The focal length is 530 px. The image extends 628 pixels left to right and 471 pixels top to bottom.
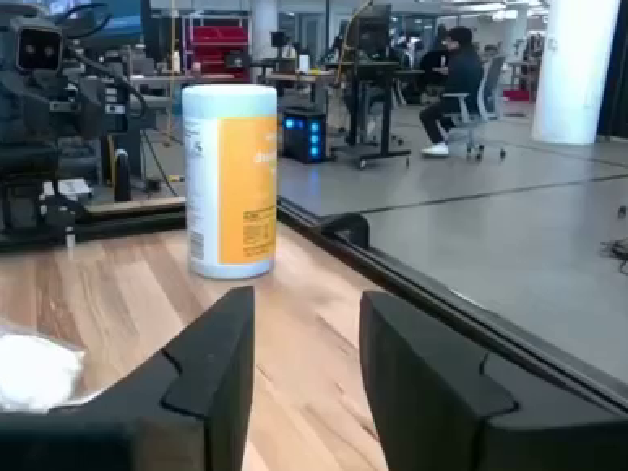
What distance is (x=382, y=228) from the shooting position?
365.3 centimetres

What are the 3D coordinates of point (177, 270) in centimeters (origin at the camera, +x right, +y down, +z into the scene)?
(-16.5, 4.2, 62.7)

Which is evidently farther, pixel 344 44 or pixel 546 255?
pixel 344 44

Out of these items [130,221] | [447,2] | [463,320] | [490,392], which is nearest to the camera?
[490,392]

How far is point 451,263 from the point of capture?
310.0 centimetres

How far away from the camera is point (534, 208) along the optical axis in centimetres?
416.3

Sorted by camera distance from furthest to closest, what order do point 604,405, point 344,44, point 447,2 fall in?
point 447,2 → point 344,44 → point 604,405

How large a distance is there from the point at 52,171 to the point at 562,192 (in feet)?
15.317

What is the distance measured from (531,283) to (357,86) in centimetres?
319.3

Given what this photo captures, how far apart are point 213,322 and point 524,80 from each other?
6.775m

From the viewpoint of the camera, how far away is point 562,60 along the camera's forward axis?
17.819ft

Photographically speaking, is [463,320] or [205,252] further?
[205,252]

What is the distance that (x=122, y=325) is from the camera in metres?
0.498

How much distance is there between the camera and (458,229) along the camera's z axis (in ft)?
12.008

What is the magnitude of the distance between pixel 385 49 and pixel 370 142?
39.95 inches

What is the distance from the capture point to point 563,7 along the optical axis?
17.399 ft

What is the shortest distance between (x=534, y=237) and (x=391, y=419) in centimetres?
372.3

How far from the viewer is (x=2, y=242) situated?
25.18 inches

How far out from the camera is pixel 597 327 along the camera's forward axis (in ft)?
8.098

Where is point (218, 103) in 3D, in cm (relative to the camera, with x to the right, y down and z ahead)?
(-10.1, -13.8, 54.1)

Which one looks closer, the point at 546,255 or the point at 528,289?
the point at 528,289

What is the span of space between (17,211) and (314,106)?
5229 millimetres

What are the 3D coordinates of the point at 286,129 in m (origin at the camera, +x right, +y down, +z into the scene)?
(-0.300, -1.110, 5.482)
